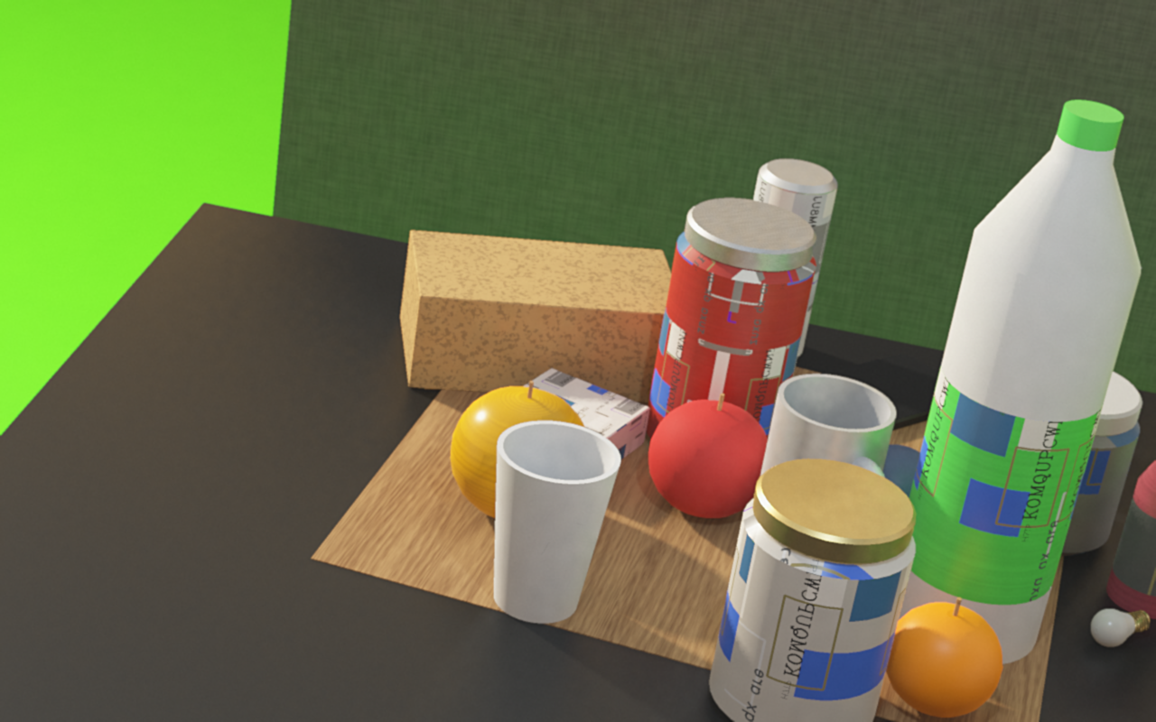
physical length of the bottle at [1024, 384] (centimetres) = 27.7
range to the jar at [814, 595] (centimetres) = 107.8
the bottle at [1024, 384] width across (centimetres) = 8.6
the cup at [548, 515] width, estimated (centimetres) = 5.6
